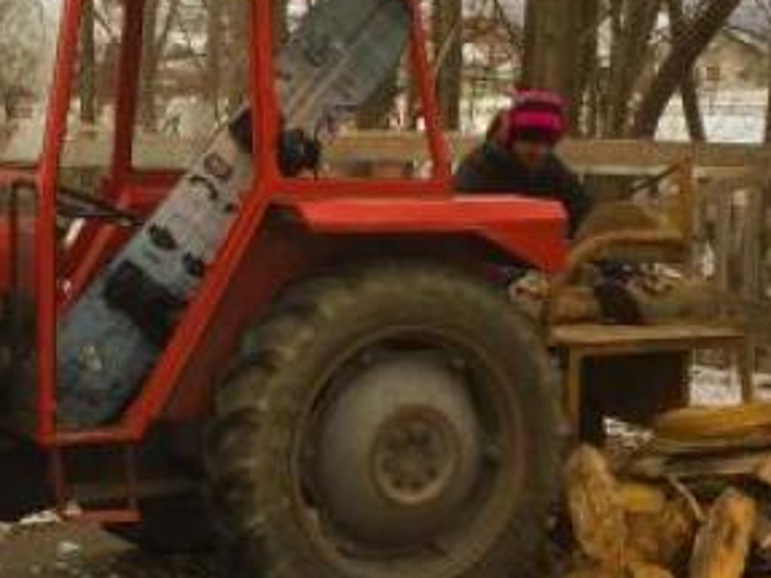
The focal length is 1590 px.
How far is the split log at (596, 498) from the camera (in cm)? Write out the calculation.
Opposite edges: (584, 444), (609, 566)
Real size ~ 37.3 cm
Apparent size = sqrt((609 - 584)**2 + (566 - 444)**2) = 125 px
Distance = focal length * real size / apparent size = 1590 * 37.3 / 125 = 474.5 cm
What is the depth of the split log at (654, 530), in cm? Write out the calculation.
Opposite edges: (662, 480), (662, 566)
Real size ~ 24.8 cm
Apparent size = 566 - 480 = 86 px
Distance = focal length * real size / apparent size = 1590 * 24.8 / 86 = 458.5 cm
